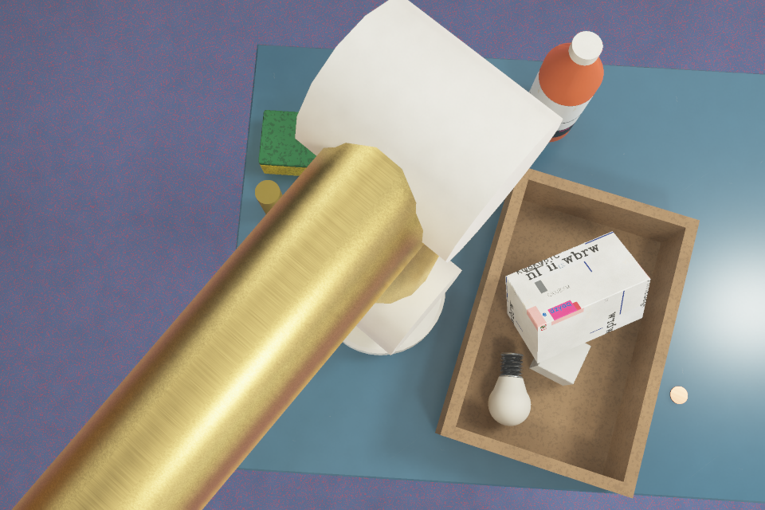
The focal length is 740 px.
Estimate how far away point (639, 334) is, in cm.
83.5
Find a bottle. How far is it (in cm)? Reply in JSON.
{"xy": [570, 79], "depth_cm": 75.1}
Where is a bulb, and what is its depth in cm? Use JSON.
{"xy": [510, 393], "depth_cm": 78.5}
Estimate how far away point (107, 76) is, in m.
1.913
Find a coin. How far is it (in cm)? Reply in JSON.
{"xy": [678, 394], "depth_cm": 82.8}
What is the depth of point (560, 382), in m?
0.812
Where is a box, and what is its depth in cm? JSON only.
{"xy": [576, 296], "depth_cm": 72.9}
